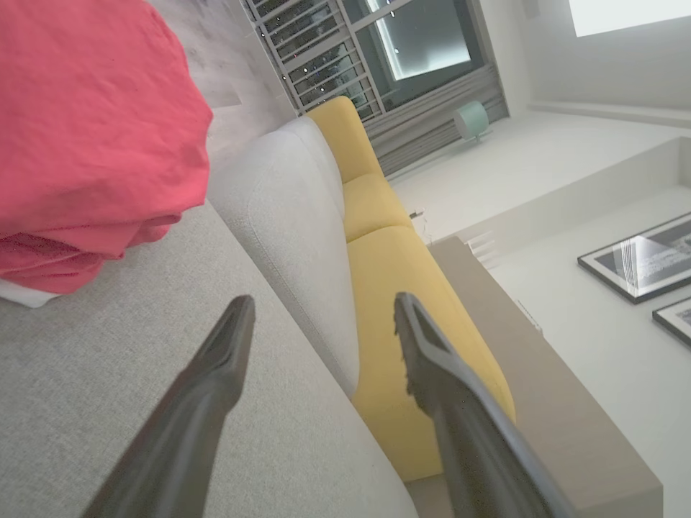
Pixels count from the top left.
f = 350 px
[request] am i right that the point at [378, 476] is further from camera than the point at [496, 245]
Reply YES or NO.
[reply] NO.
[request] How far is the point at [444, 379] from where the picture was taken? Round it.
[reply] It's roughly 0.08 m from the lens.
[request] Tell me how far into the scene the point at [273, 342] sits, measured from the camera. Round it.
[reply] The point at [273, 342] sits about 0.42 m away.
